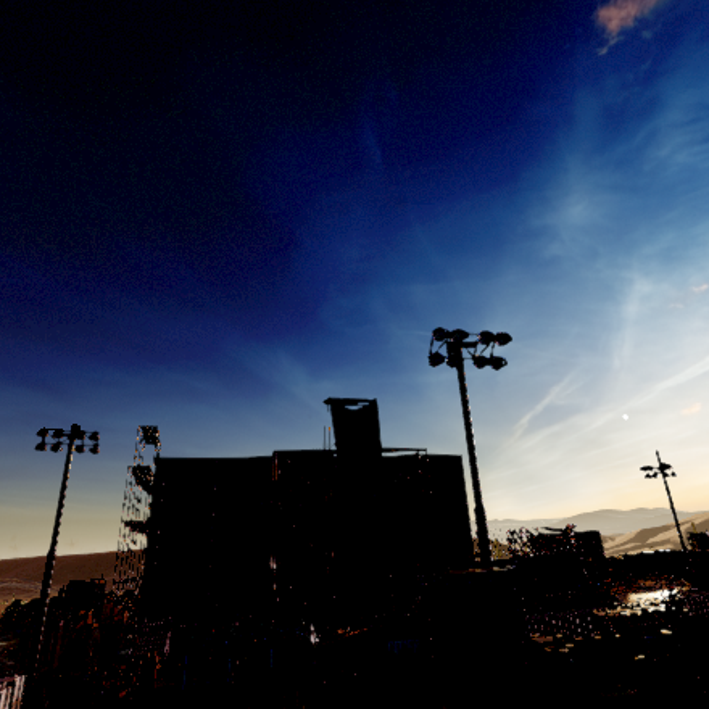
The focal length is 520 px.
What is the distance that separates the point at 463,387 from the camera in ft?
55.6

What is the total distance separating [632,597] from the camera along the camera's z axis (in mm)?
41452

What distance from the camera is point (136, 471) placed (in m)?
43.9

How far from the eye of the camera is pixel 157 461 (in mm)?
37968

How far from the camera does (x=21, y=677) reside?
1126 cm
